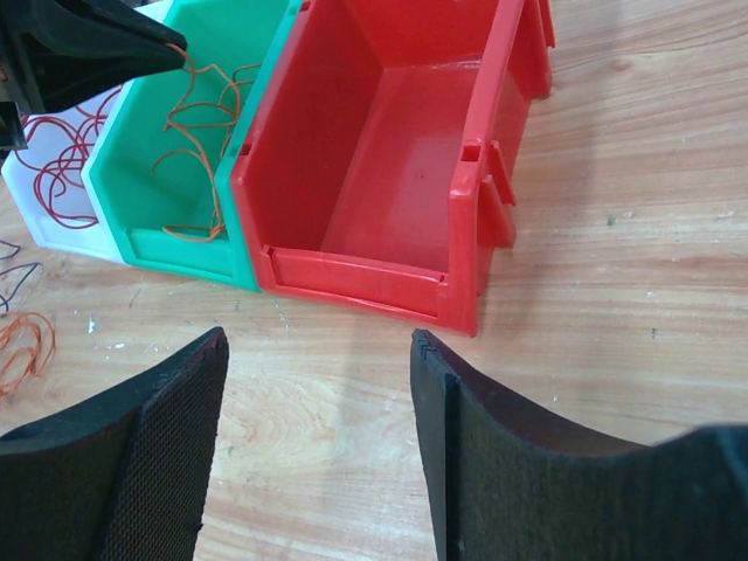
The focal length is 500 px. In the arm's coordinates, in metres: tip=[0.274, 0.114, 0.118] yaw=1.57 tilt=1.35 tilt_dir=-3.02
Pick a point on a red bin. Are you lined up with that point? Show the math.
Red bin: at (371, 175)
Spot straight below the gripper: (435, 410)
Gap right in the image: about -0.026 m
Gap up in the image: about 0.140 m
Image right, in the arm's axes = (cos(yaw), sin(yaw)) = (cos(1.57), sin(1.57)) = (0.001, 1.000)
Image up, in the arm's axes = (-sin(yaw), cos(yaw)) = (-1.000, 0.001)
Move = gap right * image right + gap up * image up = -0.026 * (0.001, 1.000) + 0.140 * (-1.000, 0.001) = (-0.140, -0.026) m
Goal = tip + move = (0.274, 0.114) + (-0.140, -0.026) = (0.134, 0.088) m
Length of the move = sqrt((-0.140)^2 + (-0.026)^2) = 0.142 m
Lined up (within 0.02 m)? 0.142 >= 0.02, so no
